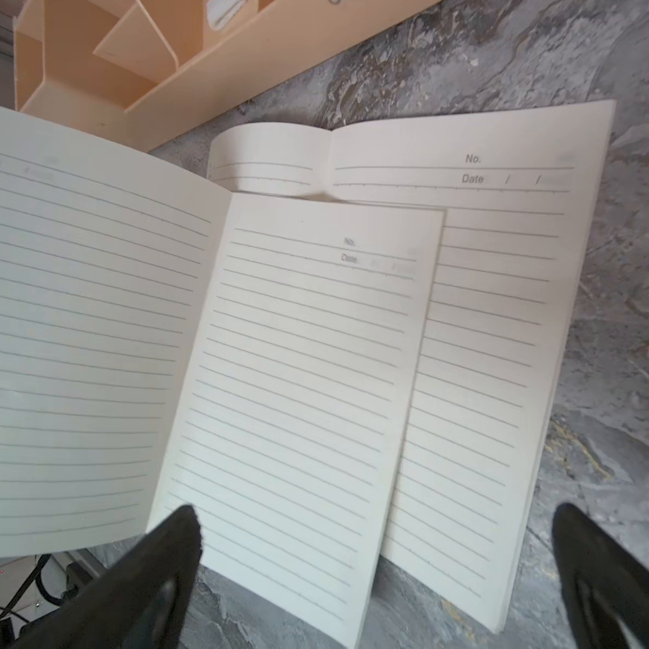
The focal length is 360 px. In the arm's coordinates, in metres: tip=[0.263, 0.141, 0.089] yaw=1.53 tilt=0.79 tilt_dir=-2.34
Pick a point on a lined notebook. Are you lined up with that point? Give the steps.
Lined notebook: pixel (509, 170)
Spot straight below the gripper: (490, 448)
Gap right in the image ≈ 0.009 m
Gap up in the image ≈ 0.112 m
Image right, in the arm's axes = (cos(yaw), sin(yaw)) = (cos(1.53), sin(1.53)) = (0.041, 0.999)
Image up, in the arm's axes = (-sin(yaw), cos(yaw)) = (-0.999, 0.041)
Move = gap right × image right + gap up × image up = 0.009 × (0.041, 0.999) + 0.112 × (-0.999, 0.041) = (-0.112, 0.014) m
New position = tip + move = (0.263, 0.141) + (-0.112, 0.014) = (0.151, 0.155) m
Length of the move = √((-0.112)² + 0.014²) = 0.113 m
Lined up (within 0.02 m)? 0.113 ≥ 0.02, so no
